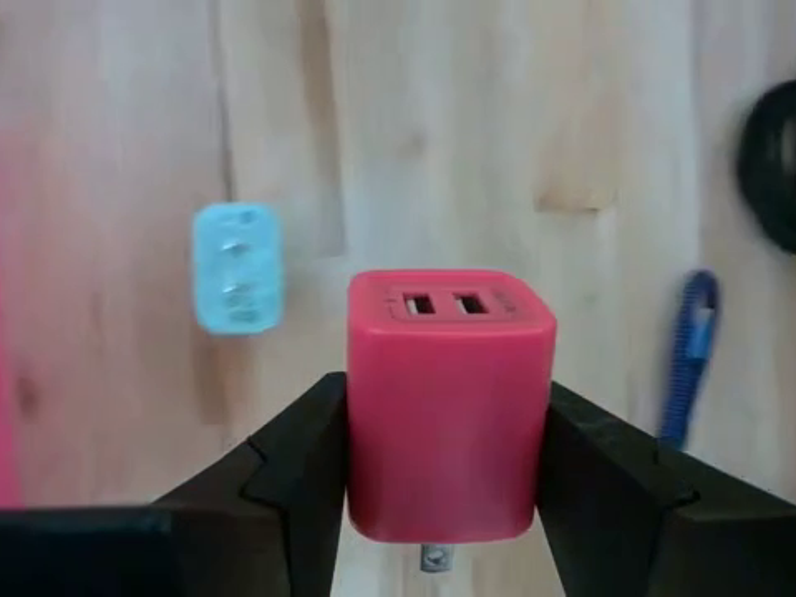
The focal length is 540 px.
Give the straight-line distance between the pink cube-shaped plug block located at (x=450, y=398) and the tool tip. (Unit: m)
=> 0.028 m.
